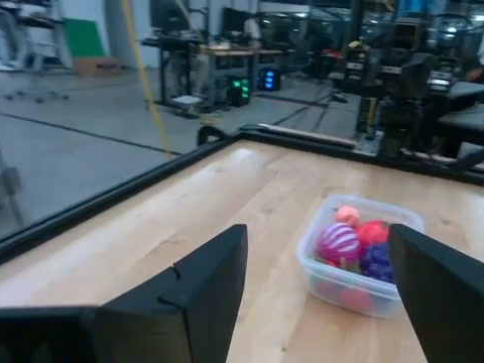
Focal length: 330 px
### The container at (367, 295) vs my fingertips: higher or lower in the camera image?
Lower

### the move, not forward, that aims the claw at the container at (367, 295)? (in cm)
6.1 centimeters right; 14.6 centimeters down

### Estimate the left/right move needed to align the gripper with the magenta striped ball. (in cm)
4.1 centimeters right

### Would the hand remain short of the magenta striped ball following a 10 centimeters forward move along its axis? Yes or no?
Yes

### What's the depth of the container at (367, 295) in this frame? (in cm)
30.4 centimeters

